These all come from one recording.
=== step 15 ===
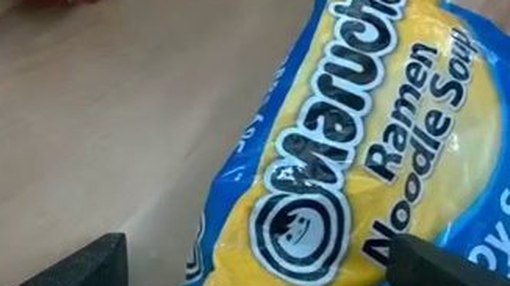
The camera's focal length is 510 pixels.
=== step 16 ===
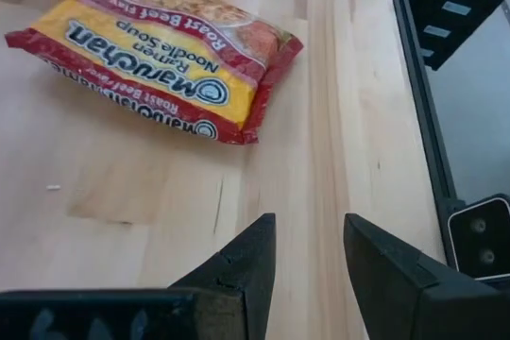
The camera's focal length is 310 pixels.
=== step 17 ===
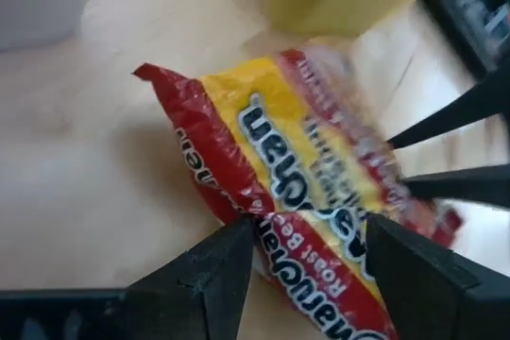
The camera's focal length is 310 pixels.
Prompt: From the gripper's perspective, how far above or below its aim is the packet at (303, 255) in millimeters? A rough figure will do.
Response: down by 7 mm

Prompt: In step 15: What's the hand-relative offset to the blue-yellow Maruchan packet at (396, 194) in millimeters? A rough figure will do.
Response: right by 26 mm, up by 16 mm, back by 4 mm

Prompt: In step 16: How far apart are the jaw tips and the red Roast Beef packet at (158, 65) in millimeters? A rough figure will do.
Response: approx. 143 mm

